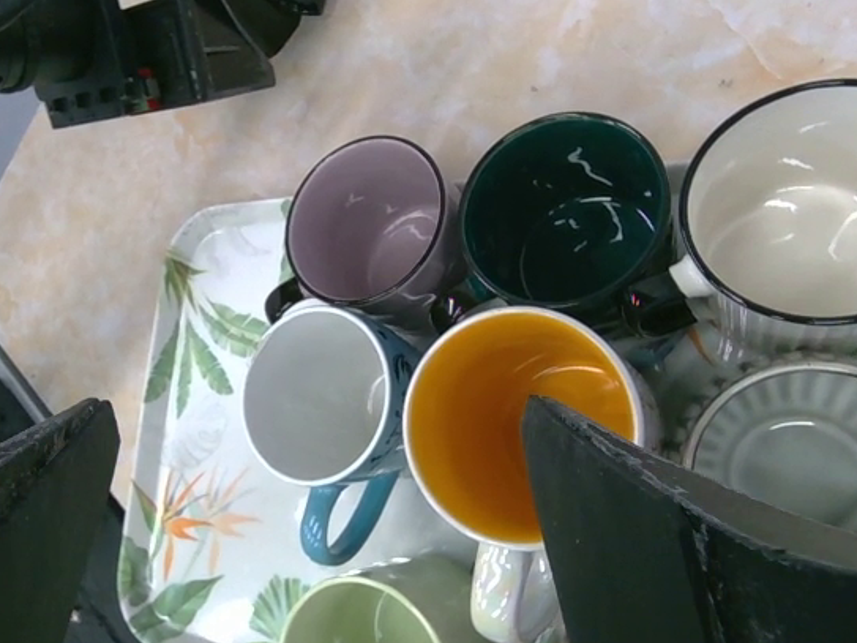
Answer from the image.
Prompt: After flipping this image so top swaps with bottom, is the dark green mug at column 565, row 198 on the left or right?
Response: Right

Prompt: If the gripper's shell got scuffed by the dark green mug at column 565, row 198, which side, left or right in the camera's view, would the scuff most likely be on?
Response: Right

